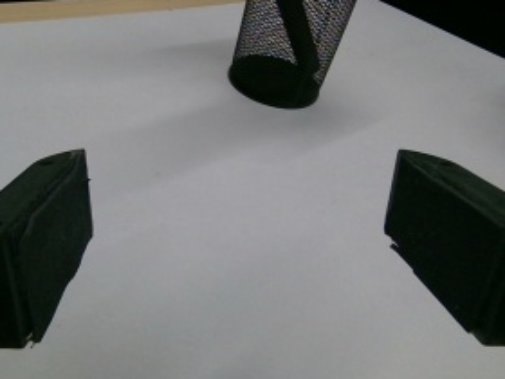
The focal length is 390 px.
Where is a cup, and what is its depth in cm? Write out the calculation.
Location: (296, 29)
Edge pixels: (241, 19), (340, 41)
Size in the image = sqrt((340 - 241)^2 + (41 - 19)^2) = 101 px
True size ≈ 7.8 cm
Distance = focal length * true size / size in the image = 390 * 7.8 / 101 = 30.1 cm
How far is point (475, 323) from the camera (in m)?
0.08
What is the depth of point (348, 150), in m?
0.30
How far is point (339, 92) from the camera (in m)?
0.37
